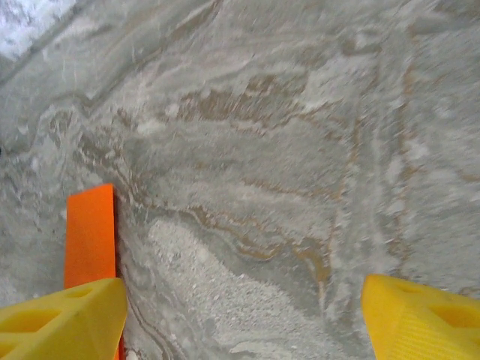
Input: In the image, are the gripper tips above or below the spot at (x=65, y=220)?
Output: below
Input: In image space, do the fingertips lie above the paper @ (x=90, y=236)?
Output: no
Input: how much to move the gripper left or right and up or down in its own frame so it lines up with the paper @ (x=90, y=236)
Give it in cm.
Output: left 15.9 centimetres; down 11.2 centimetres
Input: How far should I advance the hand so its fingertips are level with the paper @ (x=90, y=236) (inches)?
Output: about 7.2 inches
